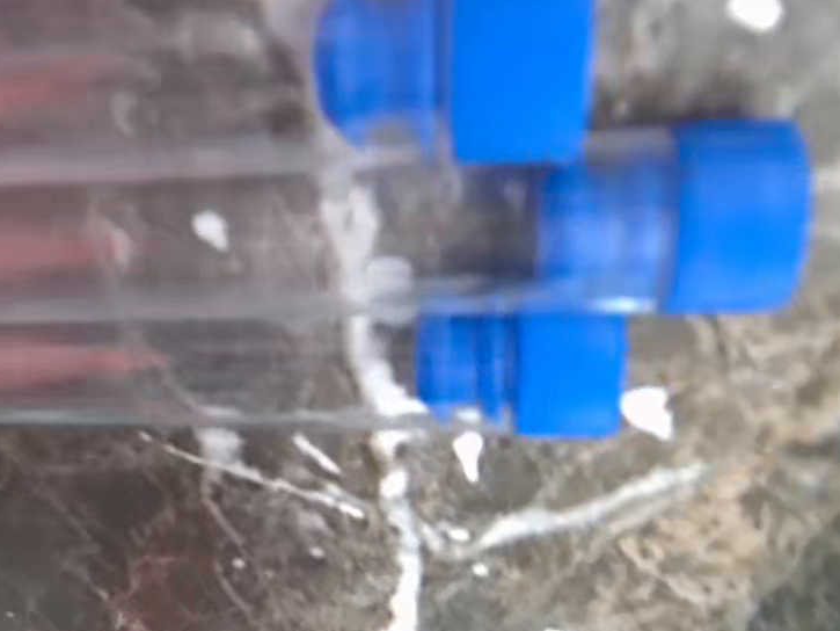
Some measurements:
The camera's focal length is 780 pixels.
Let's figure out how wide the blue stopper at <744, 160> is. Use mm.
10
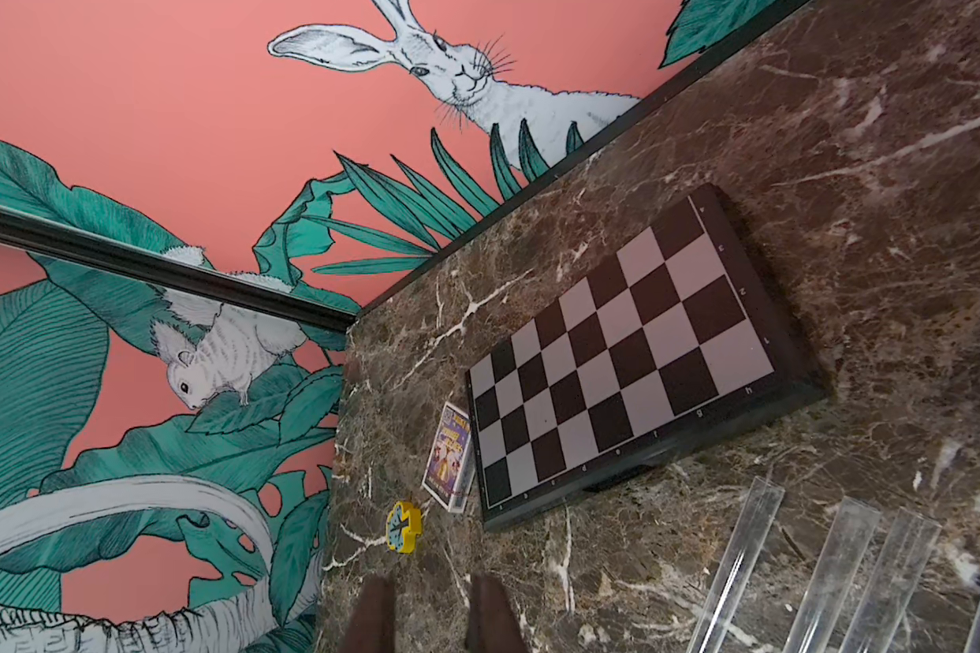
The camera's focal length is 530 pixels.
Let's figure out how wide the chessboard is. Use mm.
141
